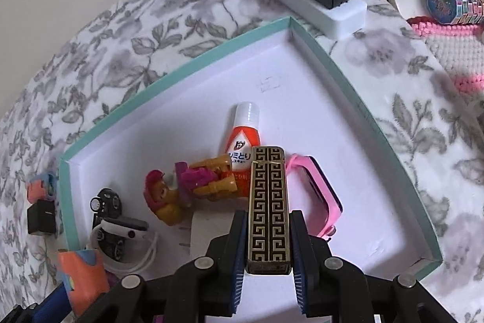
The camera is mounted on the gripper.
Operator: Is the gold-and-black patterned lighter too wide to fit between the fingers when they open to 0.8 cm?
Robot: Yes
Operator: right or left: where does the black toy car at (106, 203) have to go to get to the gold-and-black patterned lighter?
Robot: Right
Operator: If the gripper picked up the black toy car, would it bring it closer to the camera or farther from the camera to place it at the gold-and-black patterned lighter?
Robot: Closer
